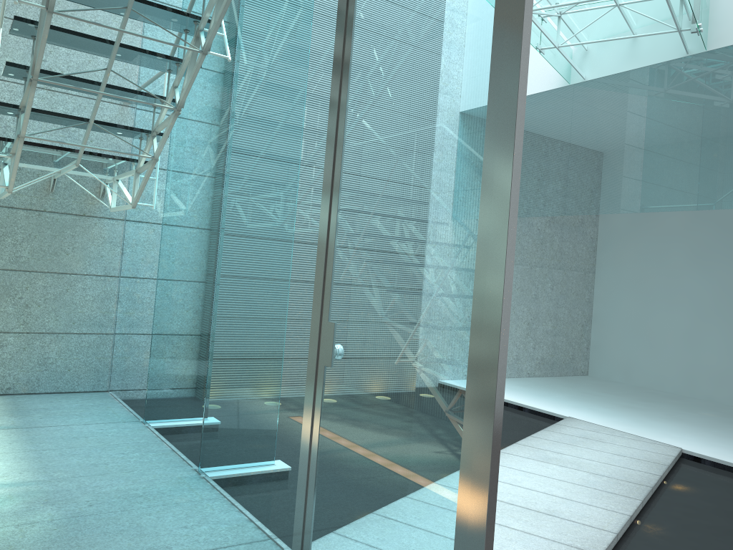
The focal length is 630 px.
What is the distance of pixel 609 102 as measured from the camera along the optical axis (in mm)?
4858

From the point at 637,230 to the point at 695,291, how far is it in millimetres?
950

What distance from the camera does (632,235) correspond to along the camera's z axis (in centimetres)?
715

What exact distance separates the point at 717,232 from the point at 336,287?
5.65m

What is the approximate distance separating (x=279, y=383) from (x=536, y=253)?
5126 millimetres

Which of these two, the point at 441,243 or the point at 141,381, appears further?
the point at 141,381

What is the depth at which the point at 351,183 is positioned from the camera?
202 centimetres

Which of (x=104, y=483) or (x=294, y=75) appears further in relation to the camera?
(x=104, y=483)

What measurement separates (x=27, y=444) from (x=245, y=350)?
140cm

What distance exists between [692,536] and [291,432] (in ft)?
6.20

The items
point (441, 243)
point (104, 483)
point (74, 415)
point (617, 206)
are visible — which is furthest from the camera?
point (617, 206)

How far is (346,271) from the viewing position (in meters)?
1.99

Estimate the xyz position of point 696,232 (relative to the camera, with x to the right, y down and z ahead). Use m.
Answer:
(3.40, -0.21, 6.54)

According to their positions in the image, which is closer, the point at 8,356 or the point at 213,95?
the point at 213,95

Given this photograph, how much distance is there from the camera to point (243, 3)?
2.95 m

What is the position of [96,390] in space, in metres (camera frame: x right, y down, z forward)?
(-1.88, 0.96, 4.42)

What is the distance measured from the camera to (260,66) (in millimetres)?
2717

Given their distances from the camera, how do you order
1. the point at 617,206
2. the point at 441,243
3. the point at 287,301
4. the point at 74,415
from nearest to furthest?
the point at 441,243 < the point at 287,301 < the point at 74,415 < the point at 617,206

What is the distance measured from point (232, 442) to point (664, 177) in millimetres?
3457

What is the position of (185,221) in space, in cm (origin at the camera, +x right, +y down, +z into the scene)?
(-97, -17, 338)

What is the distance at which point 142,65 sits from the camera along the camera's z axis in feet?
10.6

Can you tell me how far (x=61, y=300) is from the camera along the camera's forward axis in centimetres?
428

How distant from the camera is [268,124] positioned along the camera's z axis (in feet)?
8.51
